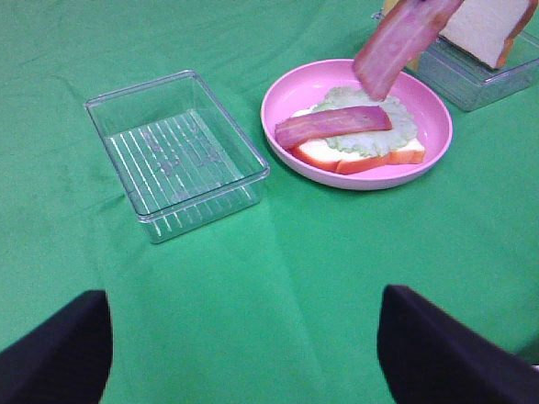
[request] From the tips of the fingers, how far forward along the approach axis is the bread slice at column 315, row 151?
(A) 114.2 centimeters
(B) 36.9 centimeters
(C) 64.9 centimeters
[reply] B
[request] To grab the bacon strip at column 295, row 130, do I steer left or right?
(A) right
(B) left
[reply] A
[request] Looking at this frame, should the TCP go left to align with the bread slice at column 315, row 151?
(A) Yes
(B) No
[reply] B
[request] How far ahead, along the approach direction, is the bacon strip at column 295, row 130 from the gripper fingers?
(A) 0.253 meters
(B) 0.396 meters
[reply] B
